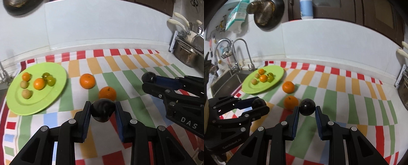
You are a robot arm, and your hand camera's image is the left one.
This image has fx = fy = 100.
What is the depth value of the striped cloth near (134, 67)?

That's 334 mm.

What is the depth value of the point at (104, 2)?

That's 271 mm.

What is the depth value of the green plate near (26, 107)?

That's 174 mm.

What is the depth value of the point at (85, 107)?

That's 100 mm.

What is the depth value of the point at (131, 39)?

That's 419 mm.

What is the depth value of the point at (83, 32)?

That's 341 mm.

